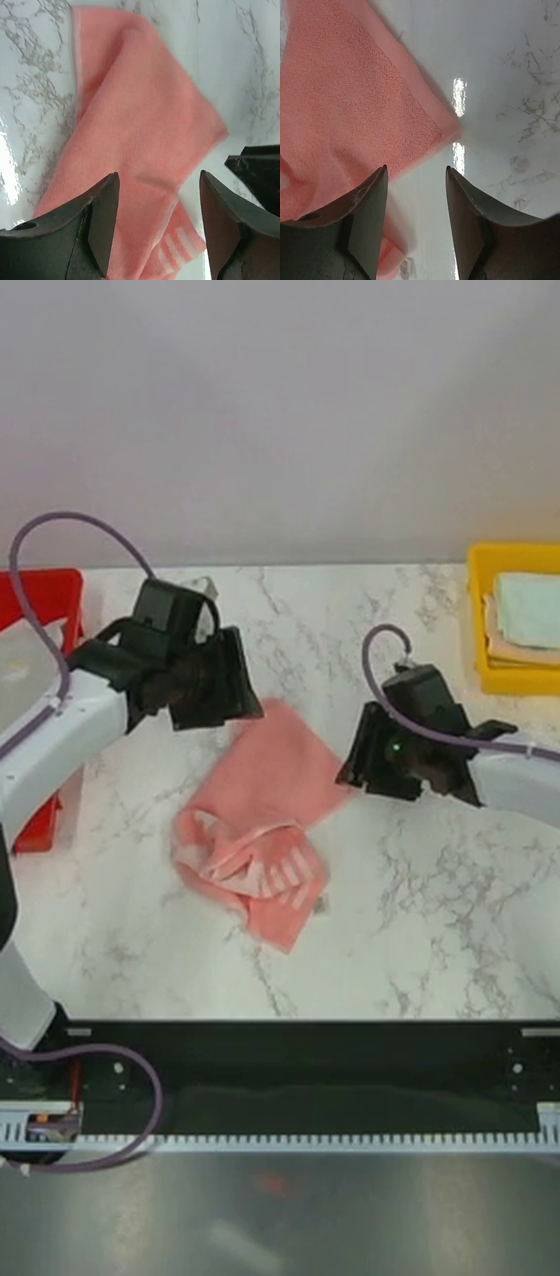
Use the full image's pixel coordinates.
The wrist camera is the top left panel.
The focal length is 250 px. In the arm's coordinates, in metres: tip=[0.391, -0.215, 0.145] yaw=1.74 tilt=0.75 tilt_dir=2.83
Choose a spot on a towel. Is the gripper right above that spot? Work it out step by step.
Towel: at (138, 120)
Spot straight below the gripper: (111, 139)
Offset right in the picture: about 0.031 m
Offset up in the picture: about 0.017 m
Picture right, in the arm's axes = (cos(yaw), sin(yaw)) = (cos(1.74), sin(1.74)) = (-0.168, 0.986)
Picture up, in the arm's axes = (-sin(yaw), cos(yaw)) = (-0.986, -0.168)
Move = offset right * picture right + offset up * picture up = 0.031 * (-0.168, 0.986) + 0.017 * (-0.986, -0.168) = (-0.022, 0.028) m
Goal = tip + move = (0.391, -0.215) + (-0.022, 0.028) = (0.369, -0.187) m
Distance to move = sqrt((-0.022)^2 + 0.028^2) = 0.036 m
Lined up (within 0.02 m)? 0.036 >= 0.02, so no
